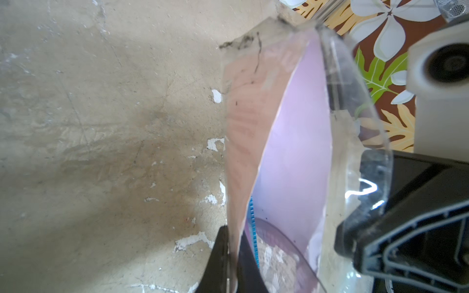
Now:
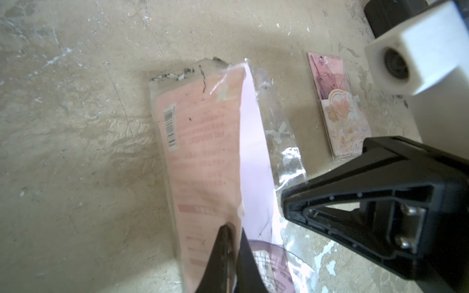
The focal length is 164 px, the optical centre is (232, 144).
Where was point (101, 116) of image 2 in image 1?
[52, 124]
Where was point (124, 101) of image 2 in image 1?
[79, 110]
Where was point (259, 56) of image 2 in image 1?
[216, 73]
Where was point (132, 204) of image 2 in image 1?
[85, 211]
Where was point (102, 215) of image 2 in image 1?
[50, 225]
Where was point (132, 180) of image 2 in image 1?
[86, 187]
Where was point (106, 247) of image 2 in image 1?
[53, 258]
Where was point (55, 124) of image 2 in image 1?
out of view
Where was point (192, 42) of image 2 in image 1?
[152, 57]
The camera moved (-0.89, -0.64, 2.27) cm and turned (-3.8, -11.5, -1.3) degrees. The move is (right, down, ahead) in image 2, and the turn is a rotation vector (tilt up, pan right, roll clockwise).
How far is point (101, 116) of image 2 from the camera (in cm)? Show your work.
Same point in image 1: (52, 124)
Lens distortion: small
Without the rotation = (52, 124) rotated by (3.8, 11.5, 1.3) degrees = (111, 114)
Parallax in x = 111 - 101 = 10 px
Pixels from centre = 111 - 232 = -121 px
Depth = (focal length * move right - pixels from centre * move ahead) / parallax = (164 * (-0.89) - (-121) * 2.27) / 10 = (-145.96 - (-274.67)) / 10 = 128.71 / 10 = 12.9 cm
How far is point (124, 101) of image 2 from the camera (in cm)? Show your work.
Same point in image 1: (79, 110)
Lens distortion: small
Without the rotation = (79, 110) rotated by (3.8, 11.5, 1.3) degrees = (131, 102)
Parallax in x = 131 - 124 = 7 px, too small to triangulate
Depth by eye: about 14.3 cm
